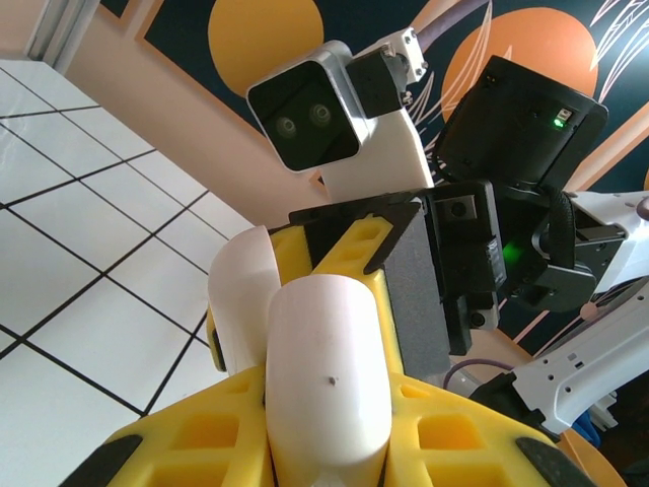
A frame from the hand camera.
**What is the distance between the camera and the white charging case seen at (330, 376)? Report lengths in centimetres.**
Approximately 6.1 centimetres.

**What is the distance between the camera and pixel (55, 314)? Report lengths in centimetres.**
Approximately 30.7 centimetres.

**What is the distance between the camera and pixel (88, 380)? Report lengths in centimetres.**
Approximately 28.7 centimetres.

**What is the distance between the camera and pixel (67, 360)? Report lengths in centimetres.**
Approximately 28.7 centimetres.

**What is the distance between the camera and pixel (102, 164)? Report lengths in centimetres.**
Approximately 49.3 centimetres.

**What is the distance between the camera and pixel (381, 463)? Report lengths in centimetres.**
Approximately 6.2 centimetres.

